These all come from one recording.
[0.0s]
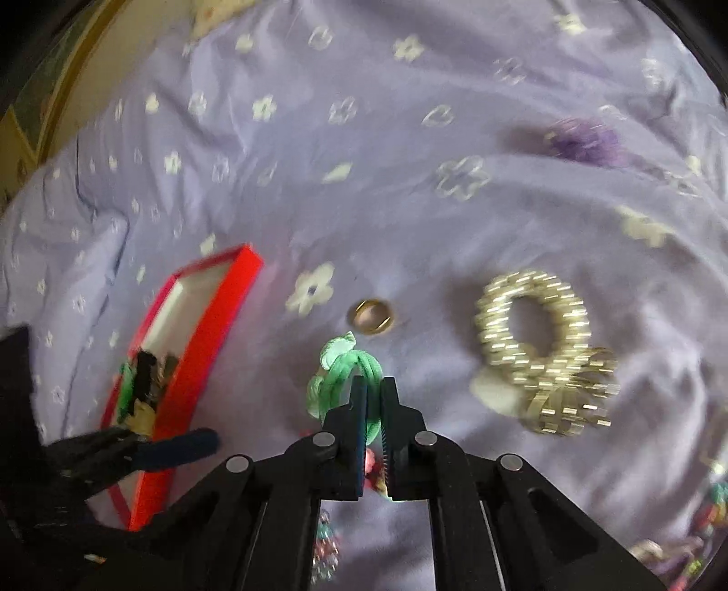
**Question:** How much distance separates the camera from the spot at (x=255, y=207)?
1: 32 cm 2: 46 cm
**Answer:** 1

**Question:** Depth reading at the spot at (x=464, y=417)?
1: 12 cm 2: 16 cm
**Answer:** 1

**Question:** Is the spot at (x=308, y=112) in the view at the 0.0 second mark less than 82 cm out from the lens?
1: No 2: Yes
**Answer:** 2

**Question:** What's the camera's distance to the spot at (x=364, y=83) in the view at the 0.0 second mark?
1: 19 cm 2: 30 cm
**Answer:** 2

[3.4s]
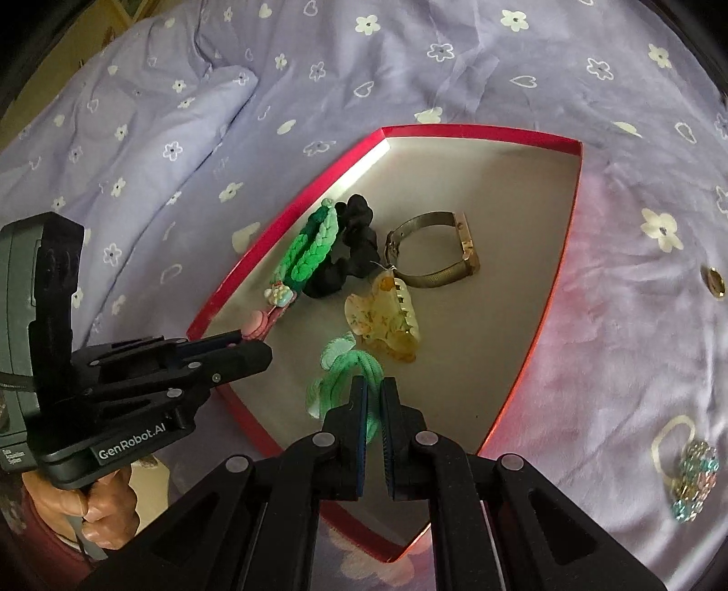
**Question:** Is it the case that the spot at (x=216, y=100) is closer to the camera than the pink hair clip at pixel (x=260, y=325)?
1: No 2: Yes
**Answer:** 1

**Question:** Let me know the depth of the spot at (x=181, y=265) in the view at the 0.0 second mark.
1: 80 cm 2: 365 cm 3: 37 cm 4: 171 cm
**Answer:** 3

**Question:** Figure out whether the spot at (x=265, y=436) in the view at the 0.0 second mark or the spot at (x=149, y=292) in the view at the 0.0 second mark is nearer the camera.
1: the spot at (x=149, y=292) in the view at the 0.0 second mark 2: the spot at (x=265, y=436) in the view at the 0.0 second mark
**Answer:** 2

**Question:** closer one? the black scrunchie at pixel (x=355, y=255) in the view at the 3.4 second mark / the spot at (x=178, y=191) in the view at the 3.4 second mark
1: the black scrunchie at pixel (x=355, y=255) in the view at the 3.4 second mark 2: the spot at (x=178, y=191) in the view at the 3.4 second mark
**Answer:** 1

